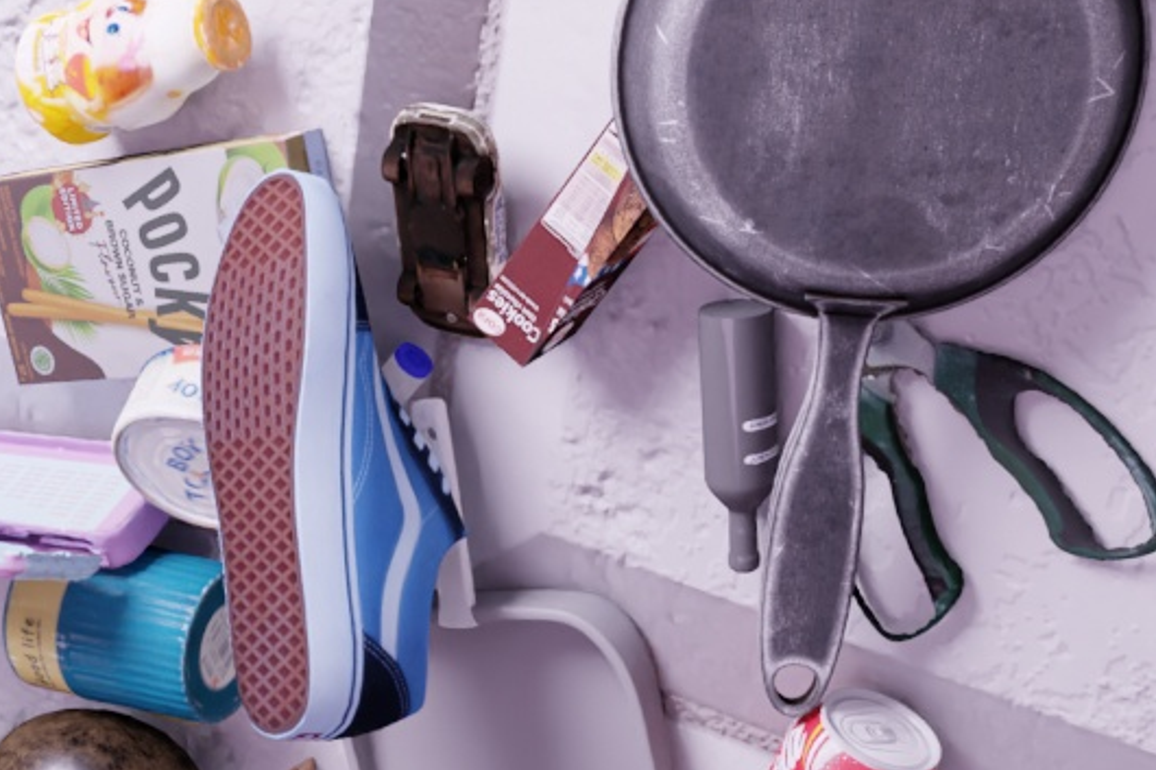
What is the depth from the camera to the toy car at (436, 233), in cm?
85.1
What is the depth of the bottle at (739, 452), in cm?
81.7
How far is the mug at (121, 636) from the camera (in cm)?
100.1
